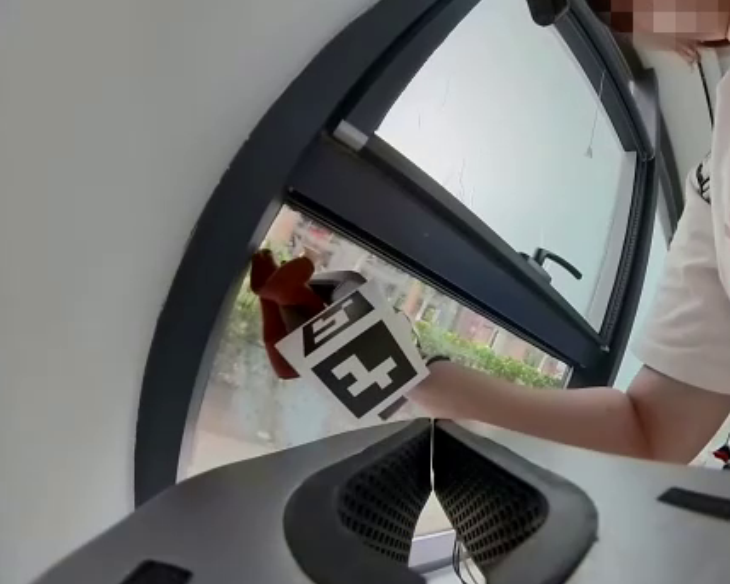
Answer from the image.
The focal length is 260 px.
[INFO] depth at the handle at column 564, row 263: 42.0 cm
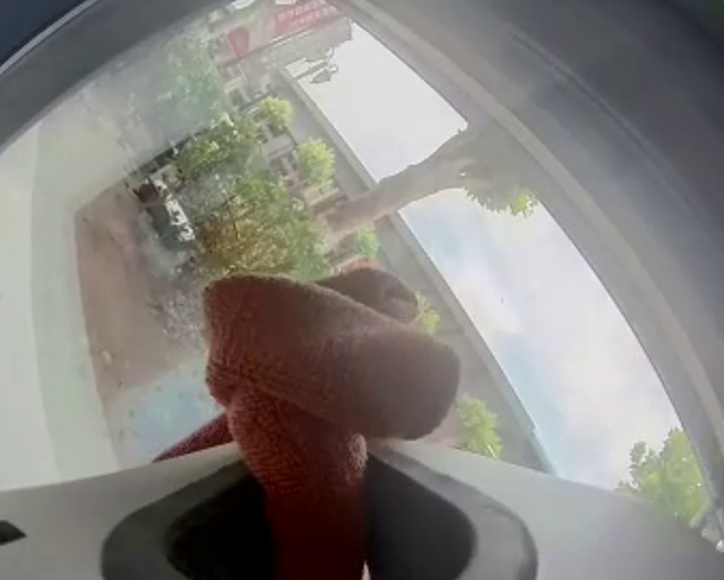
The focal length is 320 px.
[INFO] depth at the cloth at column 324, row 367: 7.4 cm
